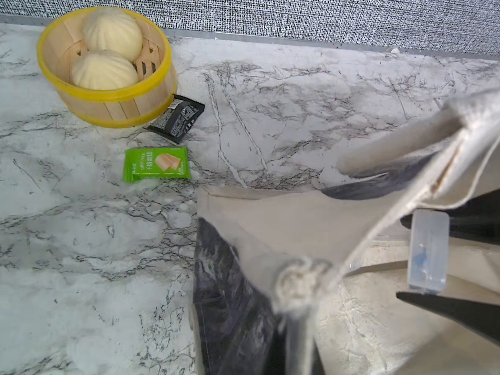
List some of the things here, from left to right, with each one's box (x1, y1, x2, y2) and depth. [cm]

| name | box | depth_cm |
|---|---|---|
| bamboo steamer basket | [37, 7, 177, 128] | 36.7 |
| white steamed bun | [71, 50, 139, 90] | 33.9 |
| white steamed bun | [82, 7, 143, 61] | 36.6 |
| green snack packet | [123, 147, 190, 183] | 36.5 |
| black snack packet | [144, 94, 205, 143] | 38.4 |

